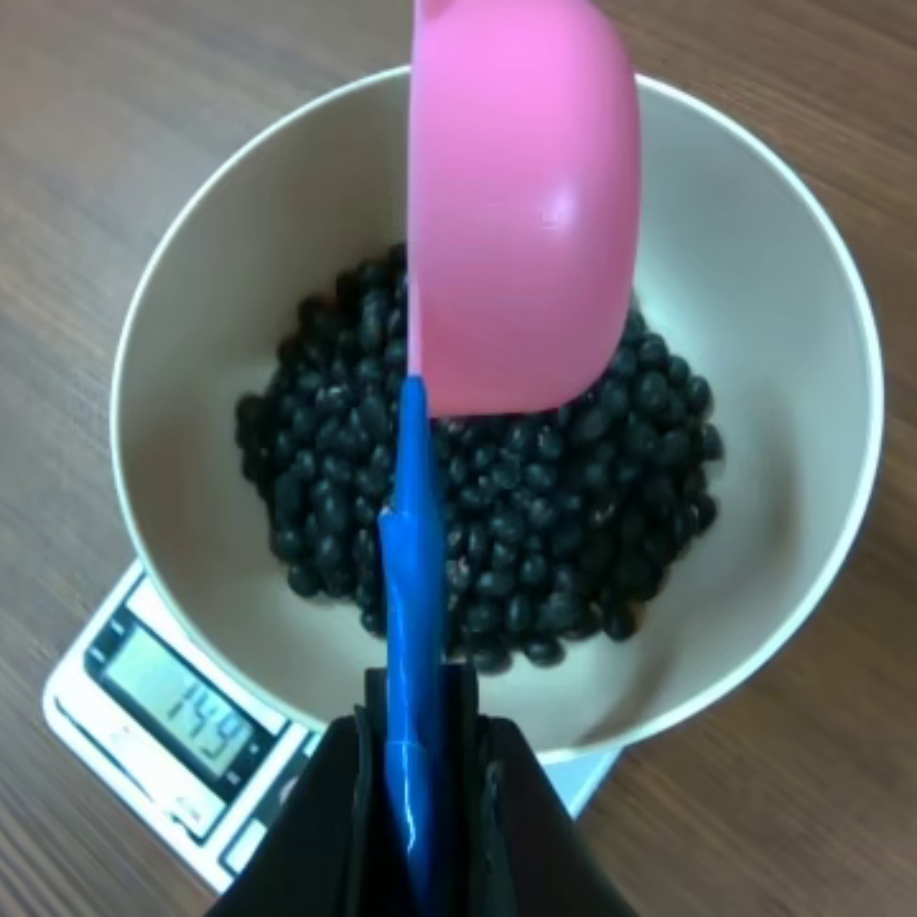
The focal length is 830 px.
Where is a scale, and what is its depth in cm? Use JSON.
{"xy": [197, 752], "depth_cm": 24.7}
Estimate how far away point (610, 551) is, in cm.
21.7
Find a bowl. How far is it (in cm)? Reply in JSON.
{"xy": [752, 296], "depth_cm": 20.8}
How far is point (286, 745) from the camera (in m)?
0.242
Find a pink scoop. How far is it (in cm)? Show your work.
Location: (526, 136)
Edges: (411, 207), (638, 207)
Apparent size = 638 - 411 = 227 px
Physical size ≈ 3.3 cm
Depth = focal length · physical size / apparent size = 830 · 3.3 / 227 = 12.1 cm
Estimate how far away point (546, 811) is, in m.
0.070
